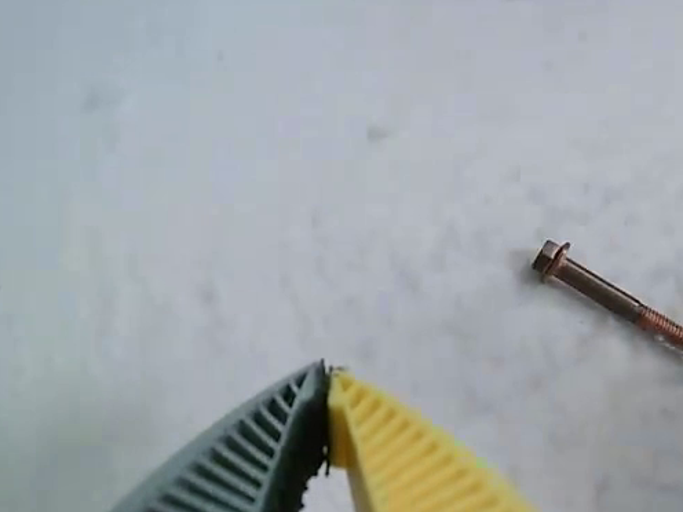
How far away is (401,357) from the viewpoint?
253 mm

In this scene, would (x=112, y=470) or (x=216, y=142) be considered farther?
(x=216, y=142)

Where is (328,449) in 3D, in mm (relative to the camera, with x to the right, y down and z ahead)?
(-2, 37, 120)

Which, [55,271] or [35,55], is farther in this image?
[35,55]

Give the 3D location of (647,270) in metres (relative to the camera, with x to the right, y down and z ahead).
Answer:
(0.137, 0.006, 0.272)

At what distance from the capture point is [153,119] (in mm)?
330

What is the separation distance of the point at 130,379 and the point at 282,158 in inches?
5.01

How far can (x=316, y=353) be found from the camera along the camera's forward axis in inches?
10.06

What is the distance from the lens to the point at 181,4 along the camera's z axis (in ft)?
1.25

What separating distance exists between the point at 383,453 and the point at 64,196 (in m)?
0.25

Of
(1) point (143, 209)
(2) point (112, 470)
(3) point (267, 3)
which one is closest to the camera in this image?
(2) point (112, 470)

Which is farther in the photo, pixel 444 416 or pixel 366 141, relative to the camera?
pixel 366 141

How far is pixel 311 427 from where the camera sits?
114 millimetres

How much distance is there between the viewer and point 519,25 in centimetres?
36.5

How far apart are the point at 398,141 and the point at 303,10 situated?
11.9cm

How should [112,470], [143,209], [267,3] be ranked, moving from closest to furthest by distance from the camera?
1. [112,470]
2. [143,209]
3. [267,3]

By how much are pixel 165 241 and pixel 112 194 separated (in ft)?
0.13

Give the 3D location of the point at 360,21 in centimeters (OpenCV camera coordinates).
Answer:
(1.1, -14.0, 37.0)

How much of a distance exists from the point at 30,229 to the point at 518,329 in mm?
224

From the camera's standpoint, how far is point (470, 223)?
0.946 ft

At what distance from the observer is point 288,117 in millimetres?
328

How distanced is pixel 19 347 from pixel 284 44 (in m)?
0.21

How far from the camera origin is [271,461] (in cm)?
9.8
